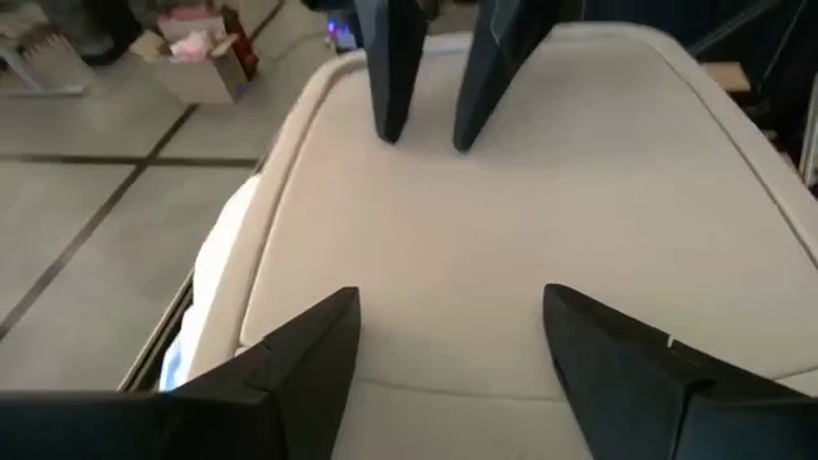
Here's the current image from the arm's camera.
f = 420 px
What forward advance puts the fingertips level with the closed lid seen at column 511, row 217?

0.032m forward.

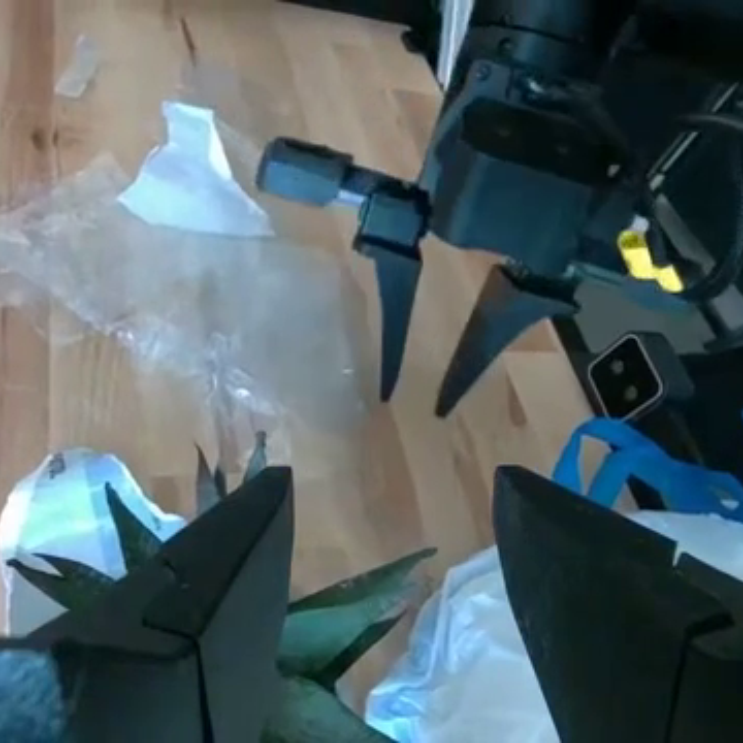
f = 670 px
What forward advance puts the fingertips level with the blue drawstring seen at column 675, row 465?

0.227m forward.

